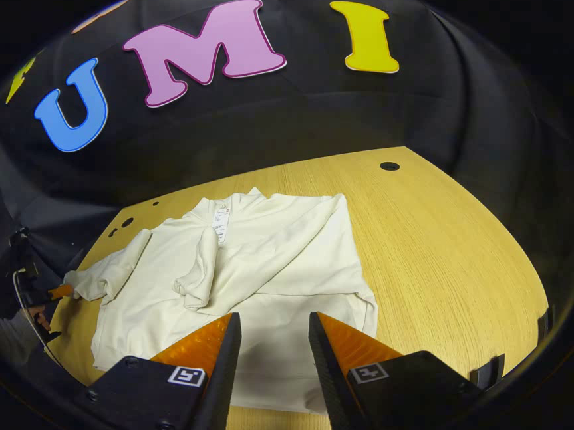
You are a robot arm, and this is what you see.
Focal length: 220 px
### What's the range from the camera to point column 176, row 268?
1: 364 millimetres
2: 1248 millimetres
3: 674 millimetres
1

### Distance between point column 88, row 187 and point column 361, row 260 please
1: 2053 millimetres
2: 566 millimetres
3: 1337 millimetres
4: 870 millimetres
4

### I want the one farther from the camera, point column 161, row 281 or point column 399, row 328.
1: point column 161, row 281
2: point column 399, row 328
1

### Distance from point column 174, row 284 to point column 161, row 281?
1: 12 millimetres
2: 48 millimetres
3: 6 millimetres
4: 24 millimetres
2

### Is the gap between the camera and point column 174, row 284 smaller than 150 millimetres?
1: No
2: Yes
1

